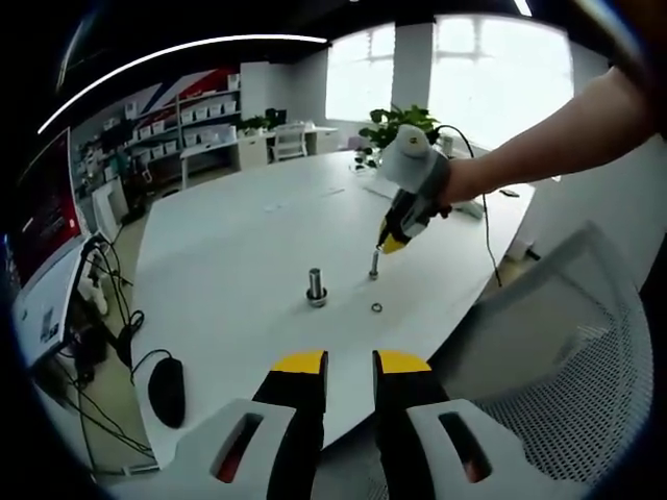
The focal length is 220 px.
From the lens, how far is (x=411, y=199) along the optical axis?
32.6 centimetres

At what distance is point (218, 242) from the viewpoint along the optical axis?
1.685ft

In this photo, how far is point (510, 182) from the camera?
0.221 meters

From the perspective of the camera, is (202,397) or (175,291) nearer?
(202,397)

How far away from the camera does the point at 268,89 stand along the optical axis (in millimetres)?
4258

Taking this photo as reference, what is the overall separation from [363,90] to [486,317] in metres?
4.235

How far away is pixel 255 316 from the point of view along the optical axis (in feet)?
1.122

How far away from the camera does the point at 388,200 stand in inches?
29.29

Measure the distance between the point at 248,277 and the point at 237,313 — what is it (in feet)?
0.297

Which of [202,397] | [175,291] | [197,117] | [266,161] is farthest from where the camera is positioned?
[197,117]

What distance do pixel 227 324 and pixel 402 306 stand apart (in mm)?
305

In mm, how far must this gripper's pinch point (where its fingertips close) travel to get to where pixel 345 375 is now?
186

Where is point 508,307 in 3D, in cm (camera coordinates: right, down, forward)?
(27.1, 9.2, 28.9)

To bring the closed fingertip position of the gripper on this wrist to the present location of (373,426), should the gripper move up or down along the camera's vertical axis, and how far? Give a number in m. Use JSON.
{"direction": "down", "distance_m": 0.170}

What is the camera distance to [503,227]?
0.644m

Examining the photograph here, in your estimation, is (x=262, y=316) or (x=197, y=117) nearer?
(x=262, y=316)

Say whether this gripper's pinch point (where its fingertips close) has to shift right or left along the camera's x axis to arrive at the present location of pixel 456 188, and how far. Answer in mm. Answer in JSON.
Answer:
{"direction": "right", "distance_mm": 146}

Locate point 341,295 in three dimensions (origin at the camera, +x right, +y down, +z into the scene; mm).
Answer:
(-9, 76, 391)

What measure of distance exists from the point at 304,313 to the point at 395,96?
332.6 centimetres

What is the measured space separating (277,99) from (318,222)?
5.835m

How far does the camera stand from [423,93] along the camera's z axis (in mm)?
2220

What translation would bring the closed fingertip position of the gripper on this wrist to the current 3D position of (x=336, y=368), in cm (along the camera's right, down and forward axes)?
(-1.2, 11.0, 15.4)

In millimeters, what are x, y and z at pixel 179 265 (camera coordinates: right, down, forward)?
(-411, 30, 431)

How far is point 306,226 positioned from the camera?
58.0cm

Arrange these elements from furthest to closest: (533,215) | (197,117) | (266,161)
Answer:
1. (197,117)
2. (266,161)
3. (533,215)

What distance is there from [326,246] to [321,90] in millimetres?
5018

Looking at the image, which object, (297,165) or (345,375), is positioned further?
(297,165)
